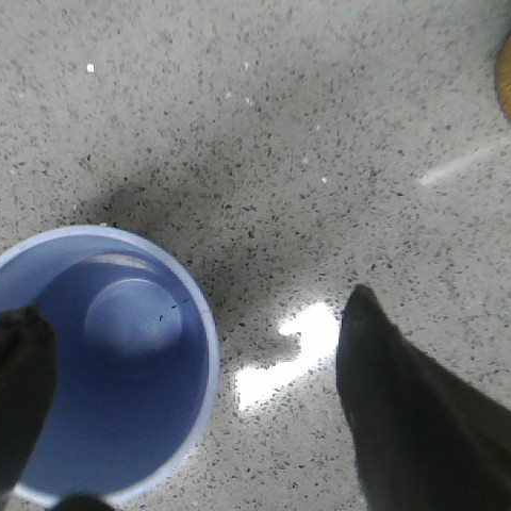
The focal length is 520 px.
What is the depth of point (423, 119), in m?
0.265
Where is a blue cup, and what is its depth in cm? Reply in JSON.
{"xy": [127, 311], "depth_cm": 25.5}
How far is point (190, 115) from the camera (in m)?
0.266
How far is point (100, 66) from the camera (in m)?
0.269
